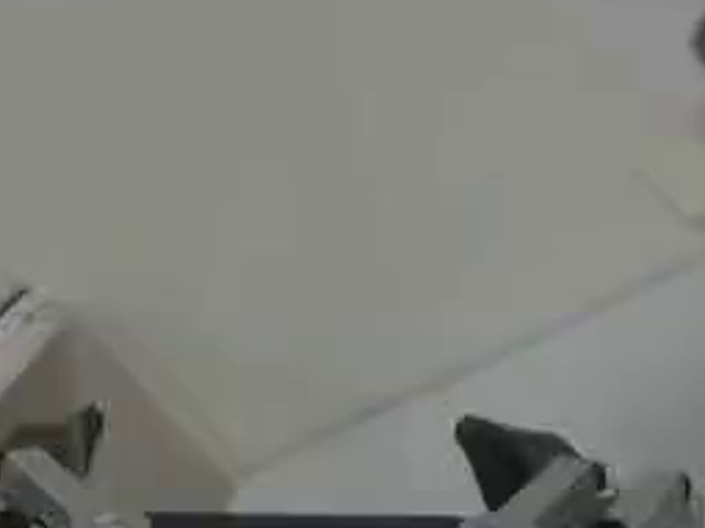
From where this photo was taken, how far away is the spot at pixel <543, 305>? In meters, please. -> 0.728 m.
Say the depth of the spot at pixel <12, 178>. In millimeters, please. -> 711 mm.
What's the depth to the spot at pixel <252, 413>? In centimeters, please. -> 77.6 cm.
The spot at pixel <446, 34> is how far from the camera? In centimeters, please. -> 66.0 cm.
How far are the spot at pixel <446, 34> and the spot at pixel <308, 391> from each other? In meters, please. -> 0.308 m.
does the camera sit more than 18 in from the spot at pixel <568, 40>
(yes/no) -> Yes.
